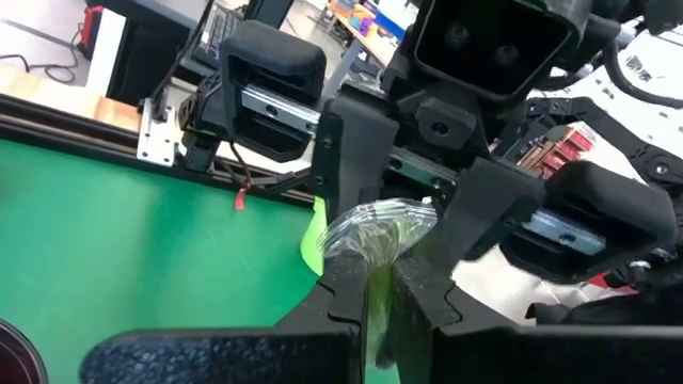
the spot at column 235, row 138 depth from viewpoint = 6.8 in
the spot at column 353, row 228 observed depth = 4.1 in
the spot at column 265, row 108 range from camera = 6.2 in
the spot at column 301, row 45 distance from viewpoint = 5.5 in
